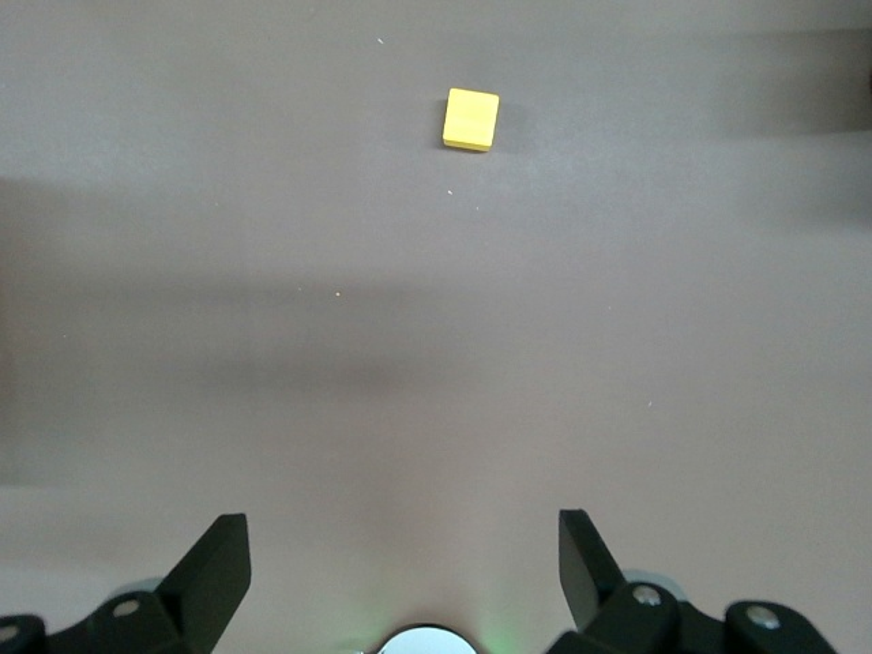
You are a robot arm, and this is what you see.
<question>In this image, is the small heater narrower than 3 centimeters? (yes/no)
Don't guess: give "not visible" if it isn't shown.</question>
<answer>not visible</answer>
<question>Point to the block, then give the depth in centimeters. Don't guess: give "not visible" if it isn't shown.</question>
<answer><470, 119>, 52 centimeters</answer>
